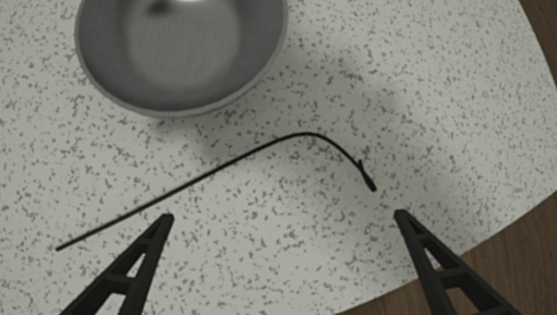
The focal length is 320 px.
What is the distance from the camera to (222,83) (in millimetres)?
226

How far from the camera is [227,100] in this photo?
175 millimetres

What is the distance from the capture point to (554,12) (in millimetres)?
1385

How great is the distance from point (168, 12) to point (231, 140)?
0.117 meters

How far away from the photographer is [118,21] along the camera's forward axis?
0.679ft

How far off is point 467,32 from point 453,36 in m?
0.024

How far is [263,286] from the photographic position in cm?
22.2

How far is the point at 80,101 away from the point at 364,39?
244 millimetres

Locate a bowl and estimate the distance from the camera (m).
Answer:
[181,25], 0.234 m

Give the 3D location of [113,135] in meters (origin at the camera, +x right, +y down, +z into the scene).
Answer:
(-0.122, -0.013, 0.219)

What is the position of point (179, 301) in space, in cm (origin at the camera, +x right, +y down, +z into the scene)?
(-7.1, 10.5, 21.1)

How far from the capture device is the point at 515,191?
0.883ft

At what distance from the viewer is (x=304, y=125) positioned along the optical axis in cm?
24.3

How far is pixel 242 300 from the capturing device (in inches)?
8.59
